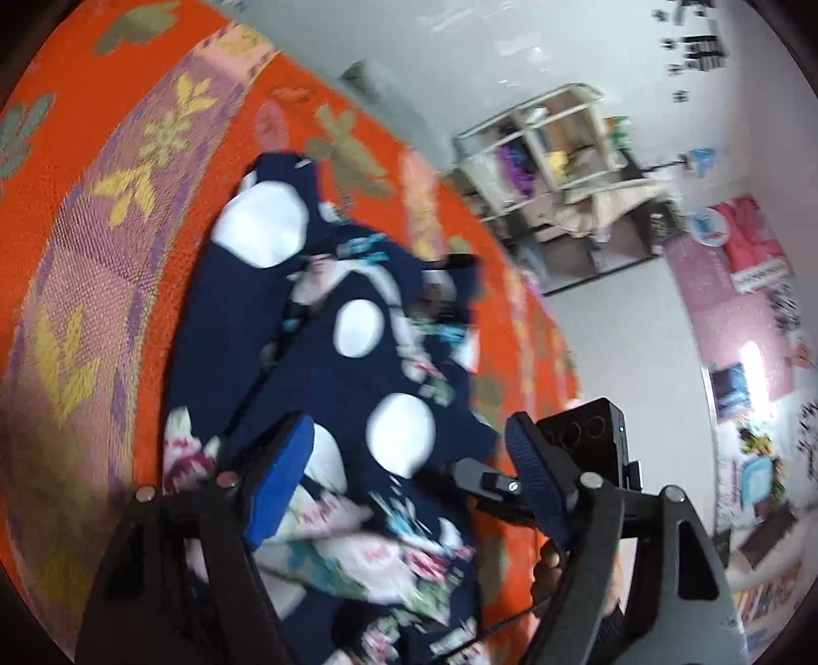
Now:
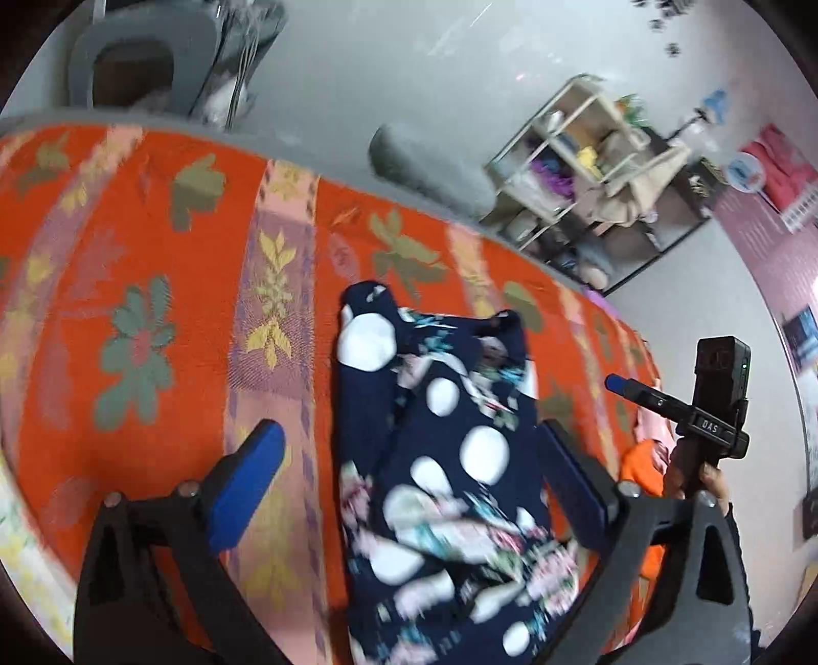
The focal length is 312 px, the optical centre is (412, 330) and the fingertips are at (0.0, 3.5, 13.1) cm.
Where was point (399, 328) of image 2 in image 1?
[315, 222]
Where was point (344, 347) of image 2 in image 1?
[227, 219]
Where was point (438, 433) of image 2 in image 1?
[338, 388]
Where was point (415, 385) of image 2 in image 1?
[319, 302]
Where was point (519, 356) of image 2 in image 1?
[463, 311]
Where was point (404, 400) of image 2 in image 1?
[296, 323]
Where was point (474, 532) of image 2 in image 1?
[383, 555]
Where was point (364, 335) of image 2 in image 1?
[262, 213]
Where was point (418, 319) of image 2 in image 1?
[345, 221]
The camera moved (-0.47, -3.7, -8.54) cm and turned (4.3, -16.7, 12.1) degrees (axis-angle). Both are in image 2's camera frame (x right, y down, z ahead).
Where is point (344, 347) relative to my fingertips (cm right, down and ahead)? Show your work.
Same point in image 1: (227, 219)
Lens distortion: too large to triangulate
Estimated depth ≈ 22.0 cm
Right of the camera = (x − centre x) × depth ÷ focal length = (344 − 412) × 22.0 ÷ 312 = -4.8 cm
Down from the camera = (y − centre y) × depth ÷ focal length = (347 − 330) × 22.0 ÷ 312 = 1.2 cm
From the fingertips = (right, down, depth) − fingertips = (-4.8, 1.2, 22.0) − (0.0, 3.5, 13.1) = (-4.8, -2.3, 8.9) cm
Is that point where the fingertips would close? no
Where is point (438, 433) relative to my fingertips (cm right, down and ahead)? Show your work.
Same point in image 1: (338, 388)
Lens distortion: too large to triangulate
Estimated depth ≈ 21.9 cm
Right of the camera ≈ 1.9 cm
Down from the camera ≈ 7.5 cm
From the fingertips = (right, down, depth) − fingertips = (1.9, 7.5, 21.9) − (0.0, 3.5, 13.1) = (1.9, 4.0, 8.8) cm
Is that point where the fingertips would close? no
